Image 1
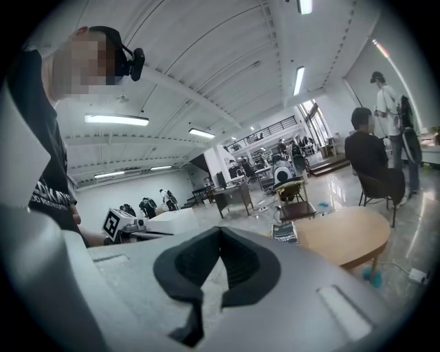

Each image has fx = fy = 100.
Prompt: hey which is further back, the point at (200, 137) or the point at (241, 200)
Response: Ranking the point at (200, 137) and the point at (241, 200) by depth, the farther comes out as the point at (200, 137).

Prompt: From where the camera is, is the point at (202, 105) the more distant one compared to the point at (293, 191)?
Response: Yes

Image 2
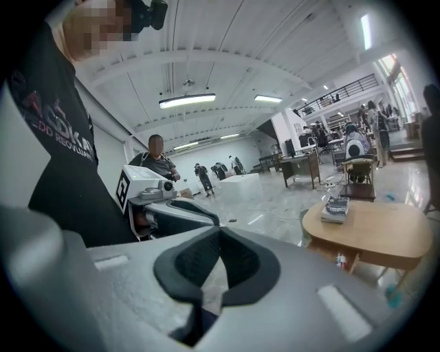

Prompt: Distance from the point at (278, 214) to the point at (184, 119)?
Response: A straight line from the point at (184, 119) to the point at (278, 214) would be 3.23 m long.

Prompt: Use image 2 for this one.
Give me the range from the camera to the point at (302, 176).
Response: Looking through the camera, the point at (302, 176) is about 2.25 m away.

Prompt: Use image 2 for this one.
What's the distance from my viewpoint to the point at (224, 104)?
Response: The z-distance from the camera to the point at (224, 104) is 2.90 m.

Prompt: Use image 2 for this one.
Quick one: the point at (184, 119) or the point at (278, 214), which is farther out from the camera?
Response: Of the point at (278, 214) and the point at (184, 119), the camera is farther from the point at (184, 119).

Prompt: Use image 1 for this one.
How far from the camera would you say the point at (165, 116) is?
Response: The point at (165, 116) is at a depth of 2.19 m.

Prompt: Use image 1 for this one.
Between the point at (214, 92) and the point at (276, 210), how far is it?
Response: The point at (276, 210) and the point at (214, 92) sit about 2.97 m from each other.

